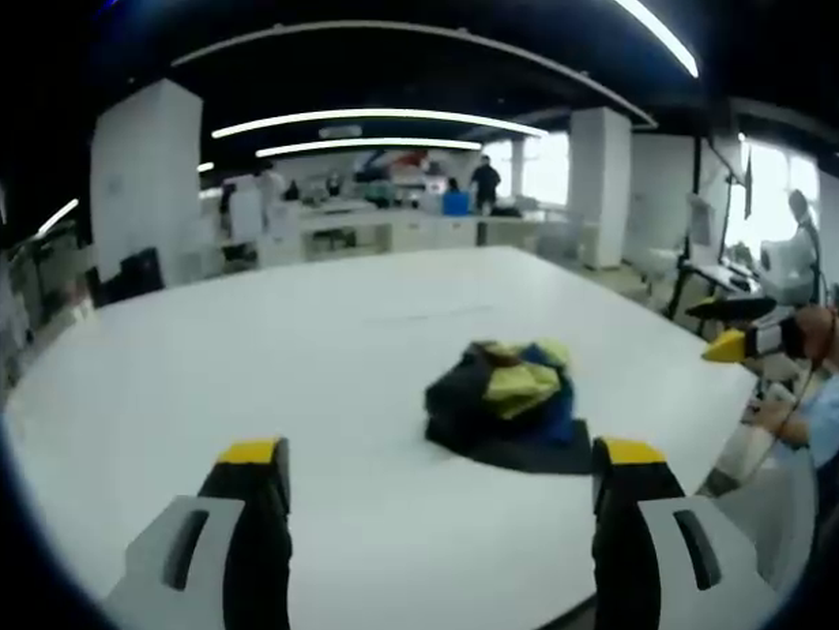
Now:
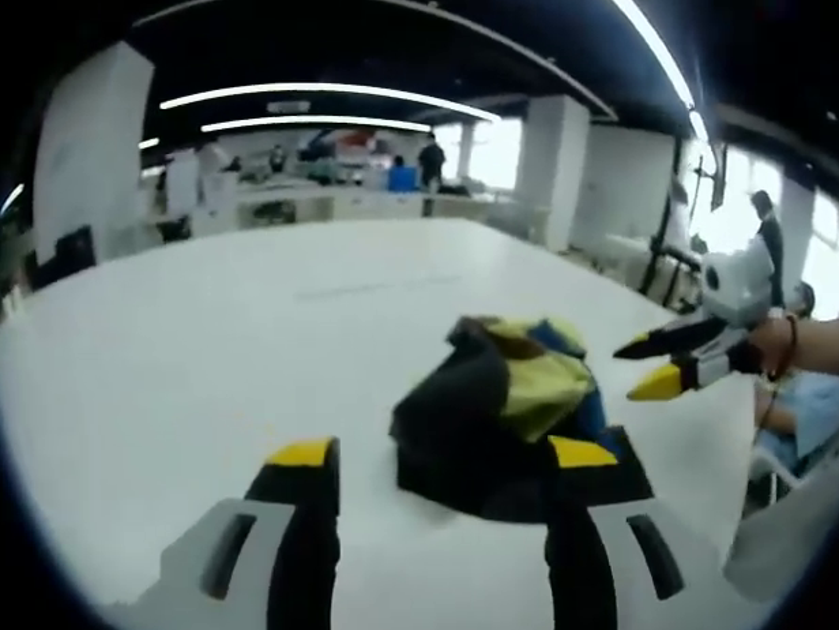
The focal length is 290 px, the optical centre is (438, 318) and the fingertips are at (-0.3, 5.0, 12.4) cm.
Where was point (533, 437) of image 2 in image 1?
[508, 415]
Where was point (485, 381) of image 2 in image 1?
[473, 378]
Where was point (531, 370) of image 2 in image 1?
[508, 373]
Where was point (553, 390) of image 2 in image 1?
[519, 386]
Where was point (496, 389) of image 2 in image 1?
[479, 383]
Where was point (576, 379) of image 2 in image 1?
[540, 382]
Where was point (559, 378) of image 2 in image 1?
[525, 379]
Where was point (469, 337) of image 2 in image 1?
[468, 354]
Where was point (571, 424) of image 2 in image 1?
[540, 412]
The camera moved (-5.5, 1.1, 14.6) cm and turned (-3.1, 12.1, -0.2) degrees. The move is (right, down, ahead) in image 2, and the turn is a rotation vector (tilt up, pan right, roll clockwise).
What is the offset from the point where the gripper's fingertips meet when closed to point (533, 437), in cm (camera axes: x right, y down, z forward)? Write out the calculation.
In image 1: (508, 415)
Lens distortion: small
With the camera's turn undone = (508, 415) rotated by (3.1, -12.1, 0.2) degrees = (445, 396)
Disparity in x = 445 − 533 = -88 px
Pixels from centre = 445 − 438 = 7 px
Depth = (focal length × move right − pixels from centre × move ahead) ÷ disparity = (290 × (-5.5) − 7 × 14.6) ÷ (-88) = (-1595 − 102.2) ÷ (-88) = -1697.2 ÷ (-88) = 19.3 cm
Right of the camera ≈ 7.0 cm
Down from the camera ≈ 8.7 cm
From the fingertips = (right, down, depth) − fingertips = (7.0, 8.7, 19.3) − (-0.3, 5.0, 12.4) = (7.3, 3.7, 6.9) cm
Between the fingers? no
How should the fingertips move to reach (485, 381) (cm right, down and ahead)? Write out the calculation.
In image 1: (473, 378)
Lens distortion: small
With the camera's turn undone = (473, 378) rotated by (3.1, -12.1, 0.2) degrees = (411, 362)
Disparity in x = 411 − 485 = -74 px
Pixels from centre = 411 − 438 = -27 px
Depth = (focal length × move right − pixels from centre × move ahead) ÷ disparity = (290 × (-5.5) − (-27) × 14.6) ÷ (-74) = (-1595 − (-394.2)) ÷ (-74) = -1200.8 ÷ (-74) = 16.2 cm
Right of the camera = (x − centre x) × depth ÷ focal length = (485 − 438) × 16.2 ÷ 290 = 2.6 cm
Down from the camera = (y − centre y) × depth ÷ focal length = (381 − 318) × 16.2 ÷ 290 = 3.5 cm
From the fingertips = (right, down, depth) − fingertips = (2.6, 3.5, 16.2) − (-0.3, 5.0, 12.4) = (2.9, -1.5, 3.8) cm
Between the fingers? no
